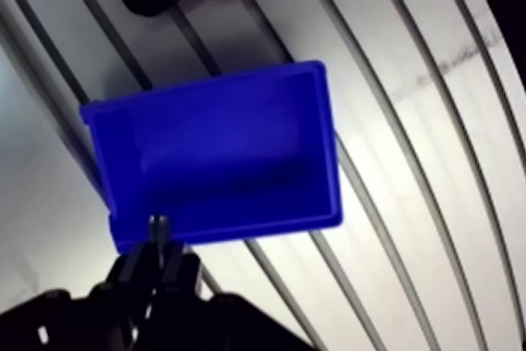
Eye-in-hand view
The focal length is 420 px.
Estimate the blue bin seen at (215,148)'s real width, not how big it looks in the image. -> ~10 cm
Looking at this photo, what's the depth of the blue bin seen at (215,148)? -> ~32 cm
